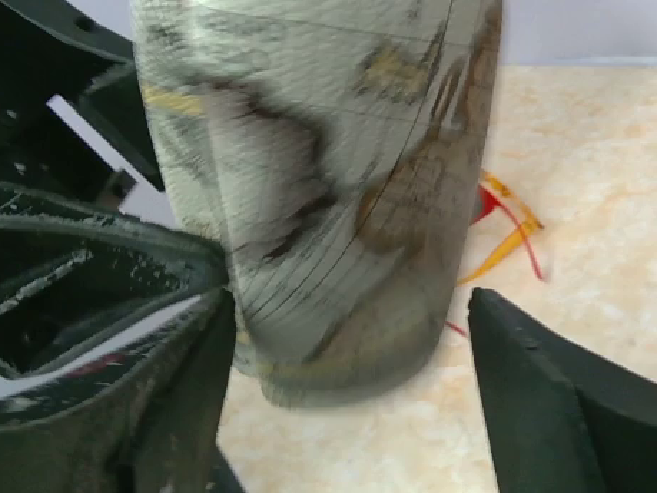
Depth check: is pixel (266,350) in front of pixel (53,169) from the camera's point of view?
Yes.
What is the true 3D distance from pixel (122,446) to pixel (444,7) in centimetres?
About 8.5 centimetres.
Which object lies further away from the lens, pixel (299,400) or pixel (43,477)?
Pixel (299,400).
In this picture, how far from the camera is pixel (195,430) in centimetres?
About 11.3 centimetres.
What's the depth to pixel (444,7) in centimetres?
About 9.5 centimetres.
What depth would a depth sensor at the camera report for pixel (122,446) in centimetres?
About 7.9 centimetres.
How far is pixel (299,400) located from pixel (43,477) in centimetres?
About 10.9 centimetres.
